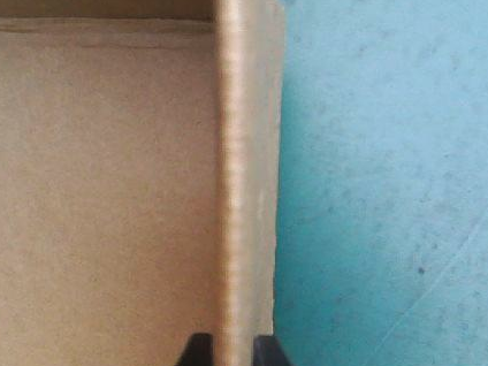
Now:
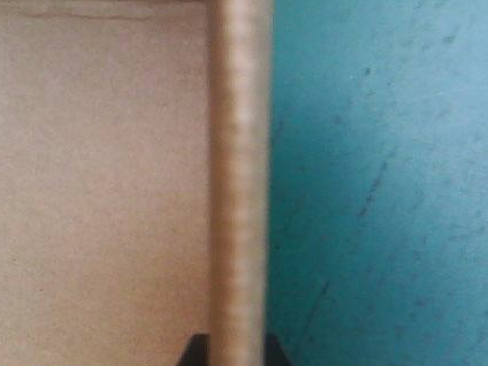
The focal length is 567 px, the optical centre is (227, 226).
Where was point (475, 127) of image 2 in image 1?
[319, 96]
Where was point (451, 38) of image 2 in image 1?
out of view
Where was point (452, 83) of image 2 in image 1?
[293, 47]
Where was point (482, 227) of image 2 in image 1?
[331, 206]
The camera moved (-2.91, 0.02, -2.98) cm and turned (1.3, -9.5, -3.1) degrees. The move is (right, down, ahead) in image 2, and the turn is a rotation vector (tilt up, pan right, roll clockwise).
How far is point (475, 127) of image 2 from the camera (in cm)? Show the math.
Match in image 1: (319, 96)
Lens distortion: small
With the camera's turn undone = (319, 96) rotated by (-1.3, 9.5, 3.1) degrees = (425, 112)
Parallax in x = 425 - 475 = -50 px
Pixels from centre = 425 - 227 = 198 px
Depth = (focal length · move right - pixels from centre · move ahead) / parallax = (567 · (-2.91) - 198 · (-2.98)) / (-50) = (-1649.97 - (-590.04)) / (-50) = -1059.93 / (-50) = 21.2 cm
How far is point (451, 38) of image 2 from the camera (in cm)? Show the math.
Match in image 1: out of view, so can't triangulate
Estimated depth ≈ 22.3 cm
